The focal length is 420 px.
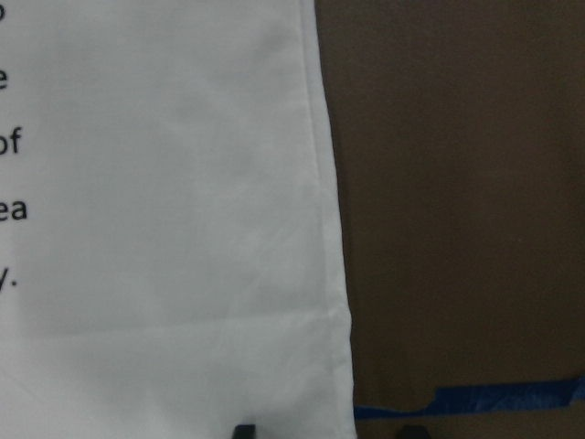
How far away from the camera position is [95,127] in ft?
0.474

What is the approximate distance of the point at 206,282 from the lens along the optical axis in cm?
14.6

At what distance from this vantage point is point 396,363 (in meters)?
0.149

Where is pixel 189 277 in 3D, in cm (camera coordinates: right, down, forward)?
(-3.6, 2.1, 14.6)

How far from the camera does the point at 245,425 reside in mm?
147

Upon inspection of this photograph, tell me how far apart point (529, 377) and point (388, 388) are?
0.166 ft

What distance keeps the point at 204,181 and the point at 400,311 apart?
0.270 ft

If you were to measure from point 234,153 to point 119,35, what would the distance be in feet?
0.184

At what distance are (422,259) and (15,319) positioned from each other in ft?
0.468

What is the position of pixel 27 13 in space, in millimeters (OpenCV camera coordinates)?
(-91, -70, 143)

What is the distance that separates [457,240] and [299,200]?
5.8 cm

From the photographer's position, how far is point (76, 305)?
145 mm

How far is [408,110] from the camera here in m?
0.148

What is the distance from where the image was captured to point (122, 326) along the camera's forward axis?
146 millimetres

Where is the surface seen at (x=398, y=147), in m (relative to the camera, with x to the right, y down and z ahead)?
(0.037, -0.025, 0.148)

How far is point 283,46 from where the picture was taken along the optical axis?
5.70 inches

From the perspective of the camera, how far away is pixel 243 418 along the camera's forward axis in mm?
147

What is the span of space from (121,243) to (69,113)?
0.156 ft
